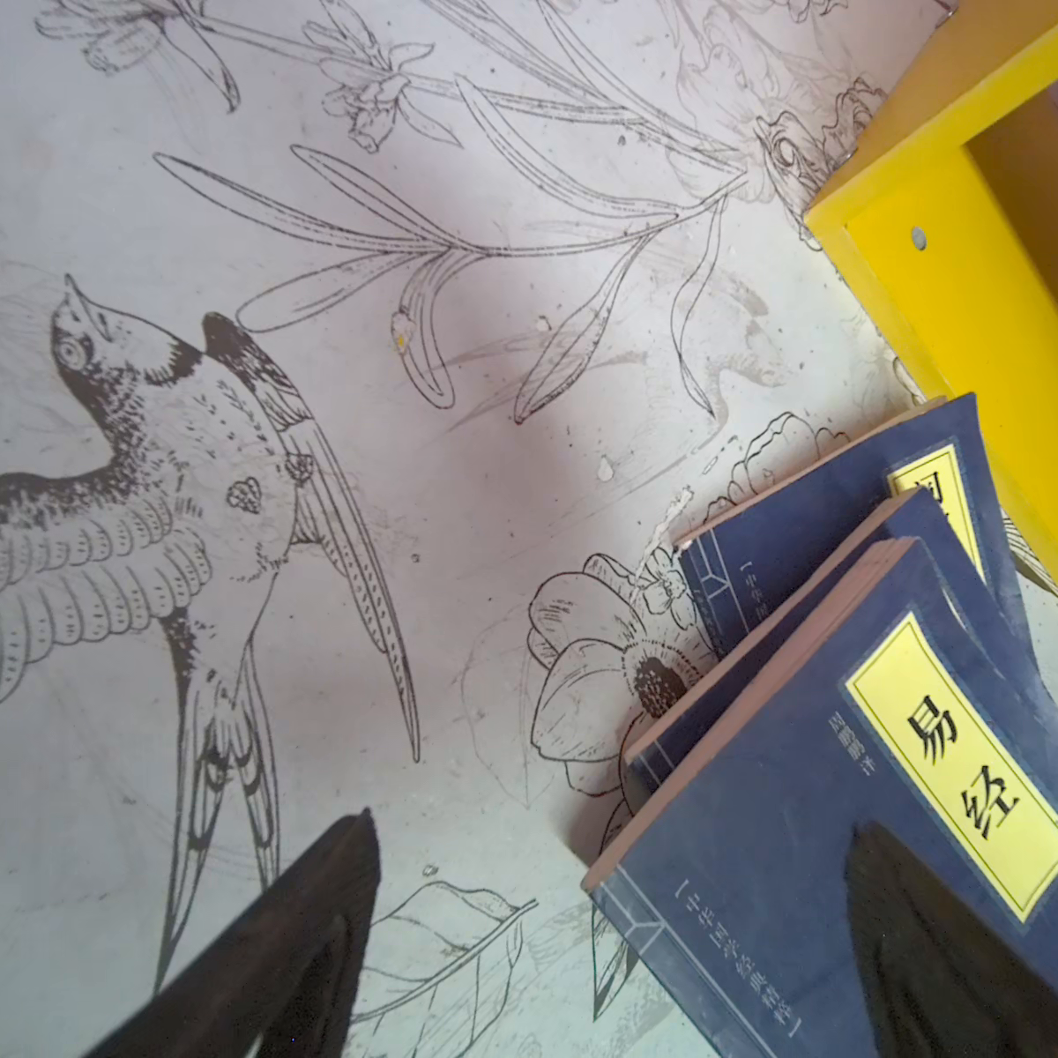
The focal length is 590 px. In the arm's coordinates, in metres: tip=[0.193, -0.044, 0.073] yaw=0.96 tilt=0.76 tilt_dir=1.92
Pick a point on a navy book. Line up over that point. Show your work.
Navy book: pixel (880, 725)
Going straight down, the gripper lands at: (473, 762)
Gap right in the picture ≈ 0.111 m
Gap up in the picture ≈ 0.005 m
Picture right, in the arm's axes = (cos(yaw), sin(yaw)) = (cos(0.96), sin(0.96)) = (0.574, 0.819)
Picture up, in the arm's axes = (-sin(yaw), cos(yaw)) = (-0.819, 0.574)
Move = gap right × picture right + gap up × picture up = 0.111 × (0.574, 0.819) + 0.005 × (-0.819, 0.574) = (0.060, 0.094) m
Target = tip + move = (0.193, -0.044) + (0.060, 0.094) = (0.253, 0.050) m
Length of the move = √(0.060² + 0.094²) = 0.112 m
Lined up before moving (within 0.02 m)? 0.112 ≥ 0.02, so no
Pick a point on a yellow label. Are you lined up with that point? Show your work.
Yellow label: pixel (1003, 821)
Going straight down, the gripper lands at: (473, 762)
Gap right in the picture ≈ 0.154 m
Gap up in the picture ≈ -0.025 m
Picture right, in the arm's axes = (cos(yaw), sin(yaw)) = (cos(0.96), sin(0.96)) = (0.574, 0.819)
Picture up, in the arm's axes = (-sin(yaw), cos(yaw)) = (-0.819, 0.574)
Move = gap right × picture right + gap up × picture up = 0.154 × (0.574, 0.819) + (-0.025) × (-0.819, 0.574) = (0.109, 0.112) m
Target = tip + move = (0.193, -0.044) + (0.109, 0.112) = (0.302, 0.068) m
Length of the move = √(0.109² + 0.112²) = 0.156 m
Lined up (within 0.02 m)? 0.156 ≥ 0.02, so no
